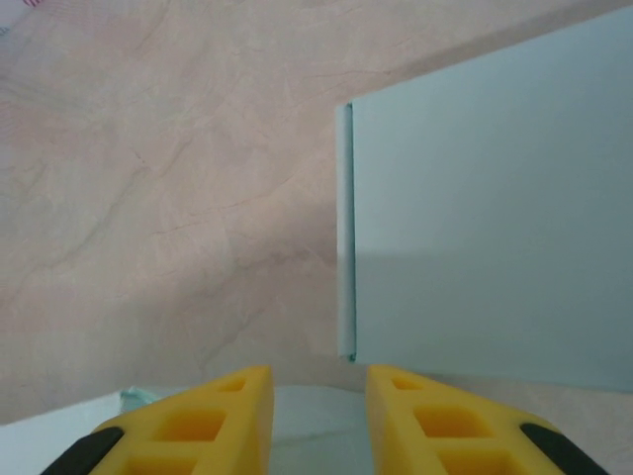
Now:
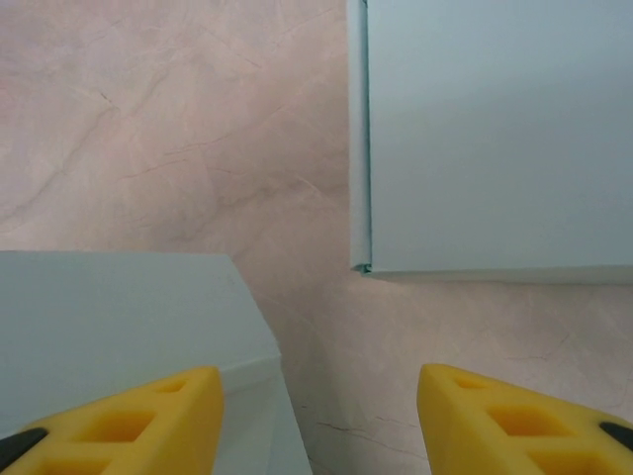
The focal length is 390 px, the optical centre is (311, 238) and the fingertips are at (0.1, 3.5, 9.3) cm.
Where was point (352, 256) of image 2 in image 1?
[339, 348]
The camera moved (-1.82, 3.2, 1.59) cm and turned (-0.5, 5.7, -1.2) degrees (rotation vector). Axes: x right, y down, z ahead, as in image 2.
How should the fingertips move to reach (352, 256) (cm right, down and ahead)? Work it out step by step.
In image 1: (339, 348)
Lens distortion: small
Without the rotation = (339, 348) rotated by (0.5, -5.7, 1.2) degrees = (298, 344)
Parallax in y = 344 - 256 = 88 px
Pixels from centre = 344 - 238 = 106 px
Depth = (focal length * move down - pixels from centre * move ahead) / parallax = (390 * 3.2 - 106 * 1.59) / 88 = (1248 - 168.54) / 88 = 1079.46 / 88 = 12.3 cm
Right of the camera = (x - centre x) * depth / focal length = (352 - 311) * 12.3 / 390 = 1.3 cm
Down from the camera = (y - centre y) * depth / focal length = (256 - 238) * 12.3 / 390 = 0.6 cm
Offset = (right, down, depth) - fingertips = (1.3, 0.6, 12.3) - (0.1, 3.5, 9.3) = (1.2, -2.9, 3.0) cm
Would the fingertips close on that exact spot? no
